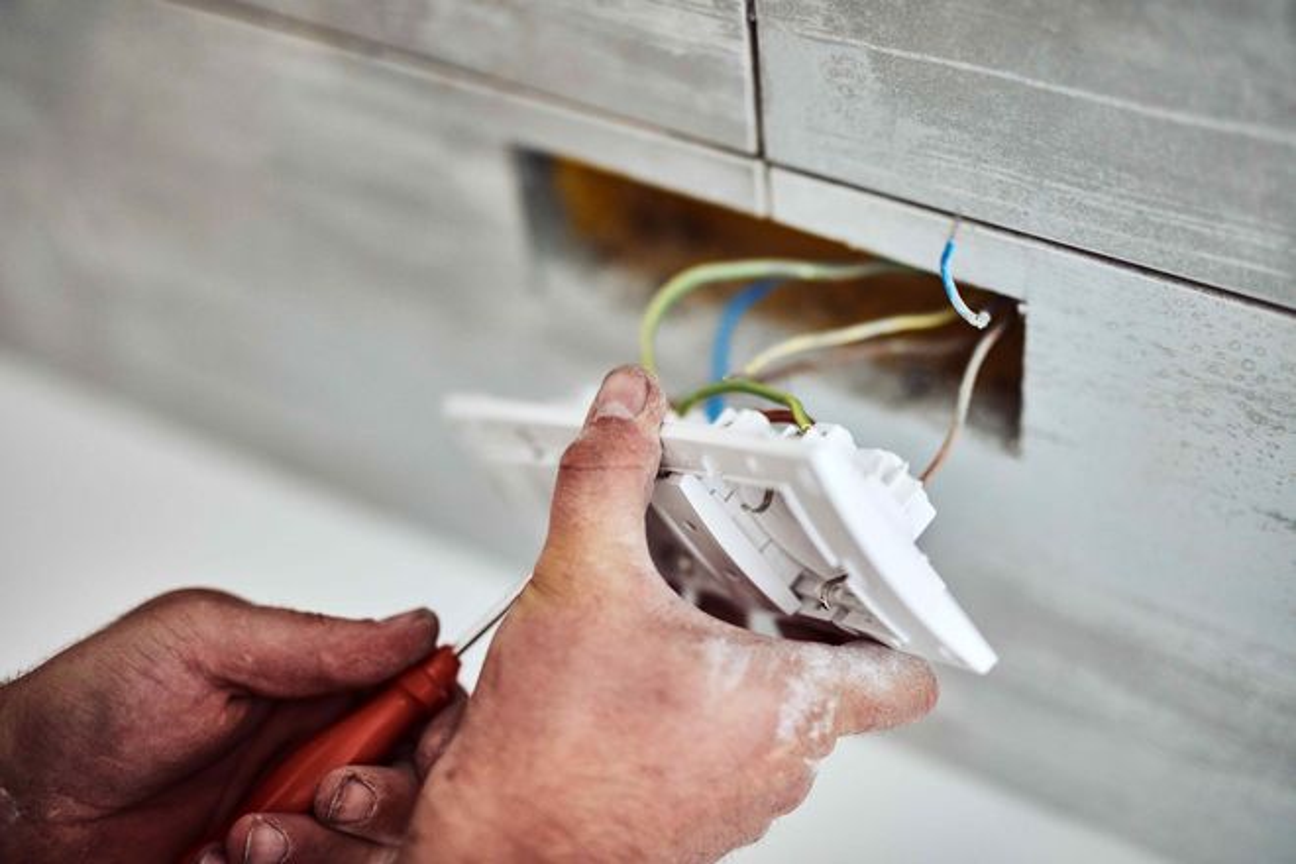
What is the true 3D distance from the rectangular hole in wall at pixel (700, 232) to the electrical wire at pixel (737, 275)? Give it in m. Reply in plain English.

The distance separating the rectangular hole in wall at pixel (700, 232) and the electrical wire at pixel (737, 275) is roughly 0.048 meters.

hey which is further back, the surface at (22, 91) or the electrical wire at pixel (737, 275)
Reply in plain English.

Out of the surface at (22, 91) and the electrical wire at pixel (737, 275), the one further from the camera is the surface at (22, 91).

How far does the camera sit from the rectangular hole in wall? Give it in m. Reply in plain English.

Relative to the camera, the rectangular hole in wall sits at a depth of 0.604 meters.

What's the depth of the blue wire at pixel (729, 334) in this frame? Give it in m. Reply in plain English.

The distance between the lens and the blue wire at pixel (729, 334) is 0.574 meters.

